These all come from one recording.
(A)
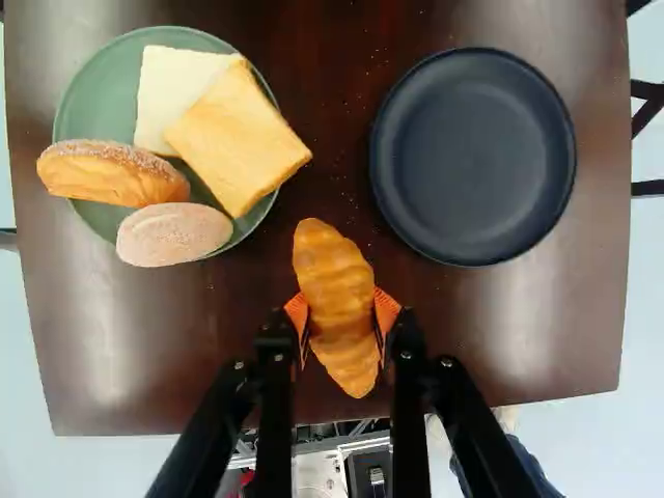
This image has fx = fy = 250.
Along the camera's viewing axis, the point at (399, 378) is 0.115 m out.
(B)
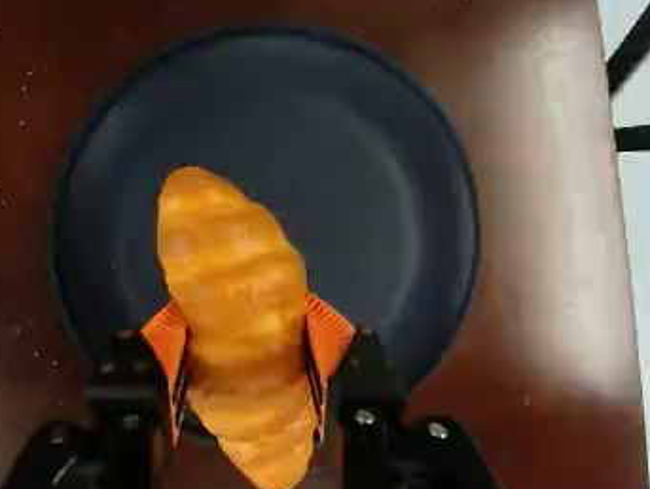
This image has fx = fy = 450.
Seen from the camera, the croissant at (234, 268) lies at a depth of 0.157 m.
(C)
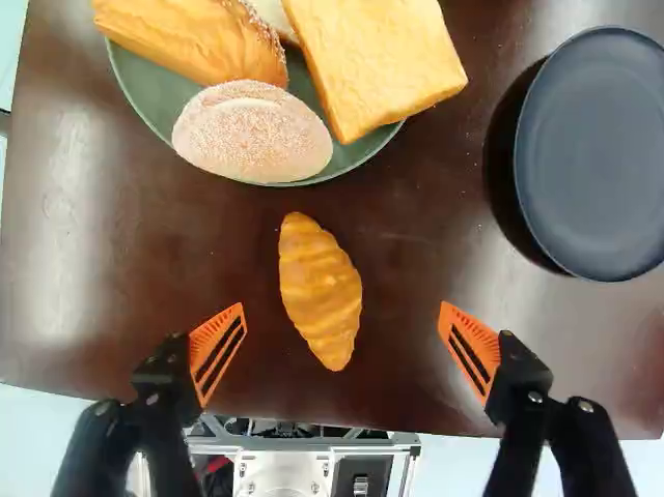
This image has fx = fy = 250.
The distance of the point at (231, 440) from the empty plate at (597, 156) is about 0.701 m.
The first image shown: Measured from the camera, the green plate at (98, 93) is 0.268 m away.
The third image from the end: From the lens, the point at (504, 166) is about 0.308 m away.
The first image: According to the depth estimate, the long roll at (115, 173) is 0.234 m from the camera.
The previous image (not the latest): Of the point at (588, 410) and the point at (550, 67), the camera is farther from the point at (588, 410).
